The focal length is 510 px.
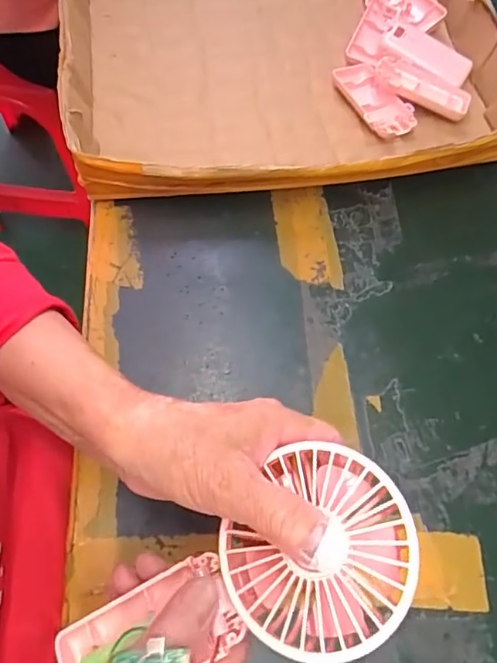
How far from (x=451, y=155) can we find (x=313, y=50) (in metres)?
0.197

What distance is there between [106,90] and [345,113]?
234 mm

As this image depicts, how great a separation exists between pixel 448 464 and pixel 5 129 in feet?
4.232

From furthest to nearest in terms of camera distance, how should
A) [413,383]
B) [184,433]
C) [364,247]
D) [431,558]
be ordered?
[364,247], [413,383], [431,558], [184,433]

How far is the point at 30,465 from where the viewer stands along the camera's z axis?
0.362m

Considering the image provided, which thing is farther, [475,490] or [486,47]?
[486,47]

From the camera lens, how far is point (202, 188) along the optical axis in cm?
43.1

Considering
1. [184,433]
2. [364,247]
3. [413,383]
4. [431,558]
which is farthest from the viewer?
[364,247]

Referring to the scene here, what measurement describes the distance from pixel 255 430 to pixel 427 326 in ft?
0.715

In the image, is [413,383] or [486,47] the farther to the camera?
[486,47]

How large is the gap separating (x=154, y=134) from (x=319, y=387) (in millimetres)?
272

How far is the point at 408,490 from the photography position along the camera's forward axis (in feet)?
1.221

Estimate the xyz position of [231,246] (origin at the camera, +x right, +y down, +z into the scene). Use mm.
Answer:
(-14, -74, 437)

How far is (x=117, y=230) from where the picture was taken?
429 mm

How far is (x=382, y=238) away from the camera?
445mm

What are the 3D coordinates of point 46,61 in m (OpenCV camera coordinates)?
(-0.316, -0.423, 0.774)

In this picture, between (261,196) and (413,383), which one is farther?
(261,196)

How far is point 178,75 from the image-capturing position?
1.612 ft

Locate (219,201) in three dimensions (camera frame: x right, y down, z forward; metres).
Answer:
(-0.026, -0.117, 0.452)

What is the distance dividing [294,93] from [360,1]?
13.3 cm

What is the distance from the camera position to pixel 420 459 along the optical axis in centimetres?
38.1

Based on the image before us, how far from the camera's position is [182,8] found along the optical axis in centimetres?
53.4

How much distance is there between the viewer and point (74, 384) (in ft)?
0.862
